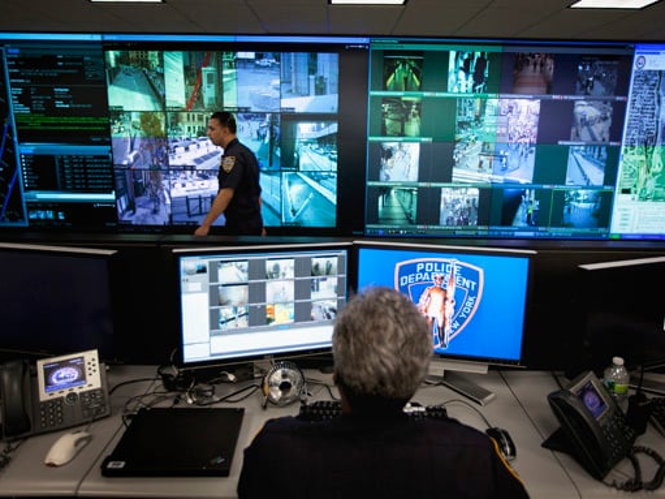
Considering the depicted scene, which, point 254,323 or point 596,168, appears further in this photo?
point 596,168

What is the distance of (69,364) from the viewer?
1.42 metres

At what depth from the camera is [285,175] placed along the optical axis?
4099 mm

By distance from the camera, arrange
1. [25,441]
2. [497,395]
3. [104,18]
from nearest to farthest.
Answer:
[25,441] < [497,395] < [104,18]

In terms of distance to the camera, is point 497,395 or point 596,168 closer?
point 497,395

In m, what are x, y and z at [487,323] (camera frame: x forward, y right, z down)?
(1.54, 0.51, 0.24)

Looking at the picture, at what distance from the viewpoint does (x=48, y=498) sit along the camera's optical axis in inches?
44.4

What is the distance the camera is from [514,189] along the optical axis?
4.12 m

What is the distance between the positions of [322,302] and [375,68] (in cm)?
290

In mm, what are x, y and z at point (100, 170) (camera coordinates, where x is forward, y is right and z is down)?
(4085, -1992, -683)

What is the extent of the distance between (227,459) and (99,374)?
52cm

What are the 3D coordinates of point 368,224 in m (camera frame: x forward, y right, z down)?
(4.18, 0.32, -0.22)

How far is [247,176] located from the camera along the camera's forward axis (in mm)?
3715

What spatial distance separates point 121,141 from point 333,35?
200 centimetres

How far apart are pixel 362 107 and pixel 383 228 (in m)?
1.05

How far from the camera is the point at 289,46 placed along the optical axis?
153 inches

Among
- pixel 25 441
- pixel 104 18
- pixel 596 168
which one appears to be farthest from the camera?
pixel 596 168

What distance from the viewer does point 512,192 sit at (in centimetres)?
413

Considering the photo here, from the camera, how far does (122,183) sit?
412cm

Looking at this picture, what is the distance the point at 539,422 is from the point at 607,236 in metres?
3.45

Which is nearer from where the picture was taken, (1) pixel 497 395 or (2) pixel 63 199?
(1) pixel 497 395

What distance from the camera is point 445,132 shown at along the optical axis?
13.2 feet

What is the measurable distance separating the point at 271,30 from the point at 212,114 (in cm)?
82
